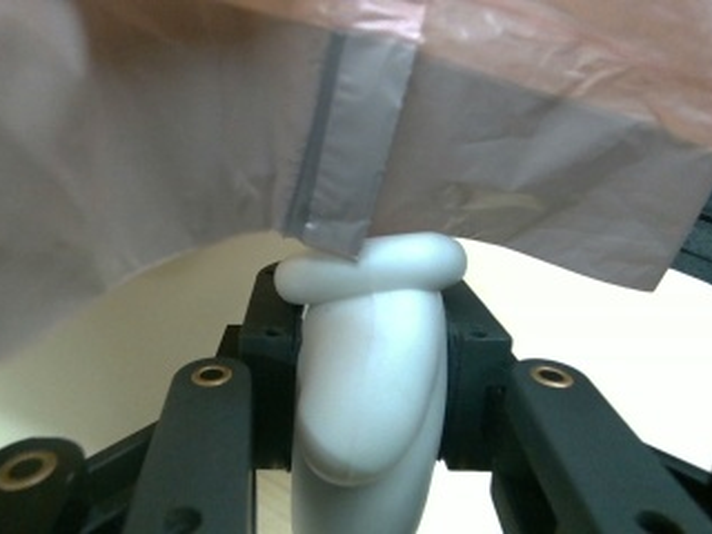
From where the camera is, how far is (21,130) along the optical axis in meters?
0.07

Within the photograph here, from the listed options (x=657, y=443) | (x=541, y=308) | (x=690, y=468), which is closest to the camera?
(x=690, y=468)

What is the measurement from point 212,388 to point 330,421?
19 millimetres

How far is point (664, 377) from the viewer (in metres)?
0.33

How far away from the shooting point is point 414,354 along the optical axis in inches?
3.02

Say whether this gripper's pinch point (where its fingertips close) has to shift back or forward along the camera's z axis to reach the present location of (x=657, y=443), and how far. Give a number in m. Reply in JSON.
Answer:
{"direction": "forward", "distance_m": 0.185}

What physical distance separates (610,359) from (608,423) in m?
0.30

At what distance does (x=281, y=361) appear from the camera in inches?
3.07

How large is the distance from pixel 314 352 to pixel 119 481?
3.3cm

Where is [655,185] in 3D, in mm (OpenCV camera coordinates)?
(48, -13, 82)

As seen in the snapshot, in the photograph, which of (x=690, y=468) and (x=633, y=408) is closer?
(x=690, y=468)

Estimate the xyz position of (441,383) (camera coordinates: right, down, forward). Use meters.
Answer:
(0.014, 0.019, 0.080)

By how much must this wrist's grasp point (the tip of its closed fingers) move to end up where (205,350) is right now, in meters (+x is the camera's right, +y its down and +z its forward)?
(-0.099, 0.049, 0.201)

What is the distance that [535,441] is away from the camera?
0.06 meters

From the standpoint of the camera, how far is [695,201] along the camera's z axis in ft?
0.28

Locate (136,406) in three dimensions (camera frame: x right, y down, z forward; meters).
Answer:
(-0.134, 0.085, 0.284)

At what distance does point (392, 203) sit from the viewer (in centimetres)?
7.8

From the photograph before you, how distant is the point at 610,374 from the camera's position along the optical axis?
1.072ft

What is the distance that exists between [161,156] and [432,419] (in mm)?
60

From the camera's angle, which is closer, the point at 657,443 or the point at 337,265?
the point at 337,265

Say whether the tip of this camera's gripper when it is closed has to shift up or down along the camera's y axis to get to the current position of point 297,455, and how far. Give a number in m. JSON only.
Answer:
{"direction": "down", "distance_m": 0.024}

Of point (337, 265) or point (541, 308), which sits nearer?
point (337, 265)

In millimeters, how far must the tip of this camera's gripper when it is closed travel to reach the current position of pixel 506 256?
303

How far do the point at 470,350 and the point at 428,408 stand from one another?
0.038ft

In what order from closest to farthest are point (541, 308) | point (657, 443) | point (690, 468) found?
point (690, 468), point (657, 443), point (541, 308)

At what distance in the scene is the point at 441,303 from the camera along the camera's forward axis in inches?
3.37

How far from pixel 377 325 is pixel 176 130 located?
4.4cm
